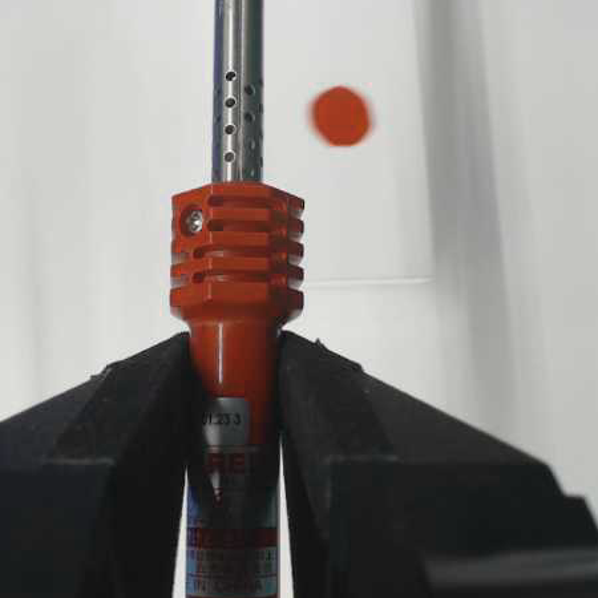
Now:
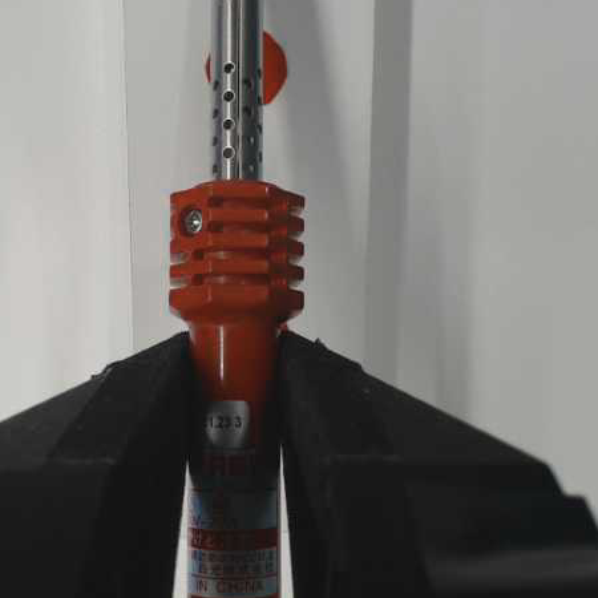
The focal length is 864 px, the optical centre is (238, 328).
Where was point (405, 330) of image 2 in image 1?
[460, 145]
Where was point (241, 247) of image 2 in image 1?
moved
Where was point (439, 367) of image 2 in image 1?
[490, 175]
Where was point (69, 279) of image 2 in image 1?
[195, 105]
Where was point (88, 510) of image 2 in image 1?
on the gripper
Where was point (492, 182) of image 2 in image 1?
[518, 30]
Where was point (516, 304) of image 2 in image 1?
[547, 125]
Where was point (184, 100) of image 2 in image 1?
out of view
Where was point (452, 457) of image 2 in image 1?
on the gripper
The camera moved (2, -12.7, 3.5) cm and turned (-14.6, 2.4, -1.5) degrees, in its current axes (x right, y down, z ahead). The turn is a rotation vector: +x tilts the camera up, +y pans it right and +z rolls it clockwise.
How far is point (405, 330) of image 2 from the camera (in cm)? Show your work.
Same point in image 1: (460, 145)
Lens distortion: small
With the camera's turn undone = (460, 145) rotated by (14.6, -2.4, 1.5) degrees = (448, -94)
Parallax in y = -94 - 330 = -424 px
Pixels from centre = -94 - 328 = -422 px
Depth = (focal length * move down - pixels from centre * move ahead) / parallax = (864 * (-12.7) - (-422) * 3.5) / (-424) = (-10972.8 - (-1477)) / (-424) = -9495.8 / (-424) = 22.4 cm
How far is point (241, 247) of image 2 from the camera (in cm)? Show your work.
Same point in image 1: it moved, so can't triangulate
Depth: about 14.8 cm
